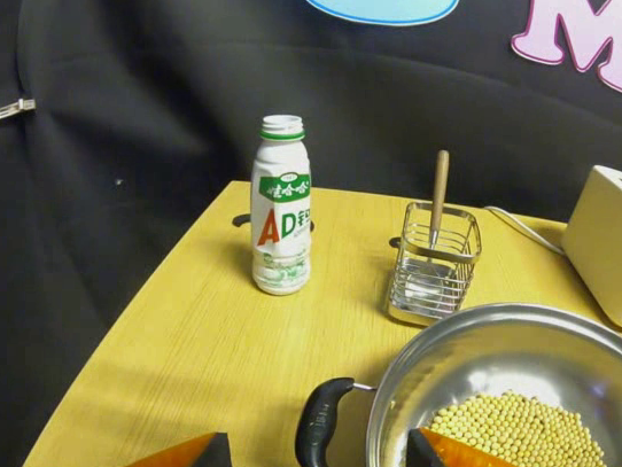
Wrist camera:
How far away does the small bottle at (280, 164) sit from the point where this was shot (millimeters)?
304 mm
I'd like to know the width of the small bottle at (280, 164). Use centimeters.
5 cm
